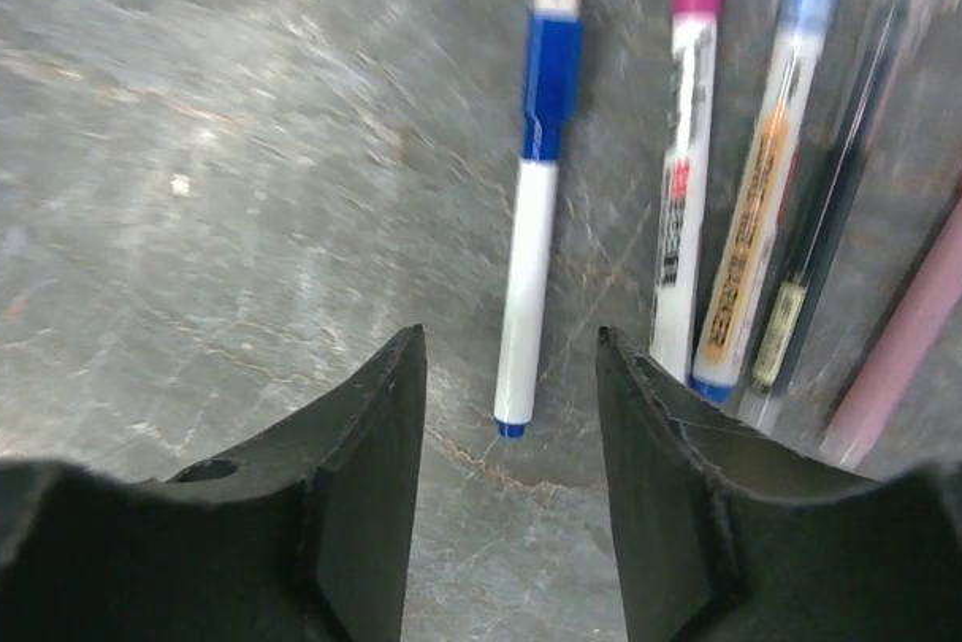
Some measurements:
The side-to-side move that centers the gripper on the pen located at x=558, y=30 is 1.0 cm right.
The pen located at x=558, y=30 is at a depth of 15.1 cm.
